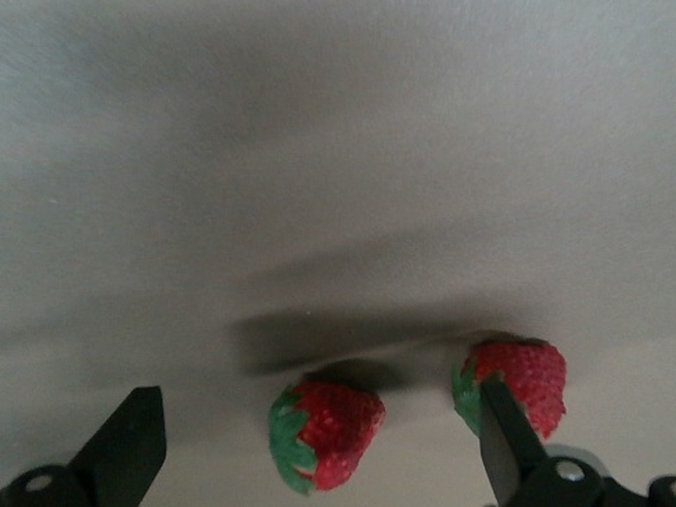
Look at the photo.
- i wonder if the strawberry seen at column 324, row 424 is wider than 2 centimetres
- yes
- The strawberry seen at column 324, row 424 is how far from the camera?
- Its depth is about 15.4 centimetres.
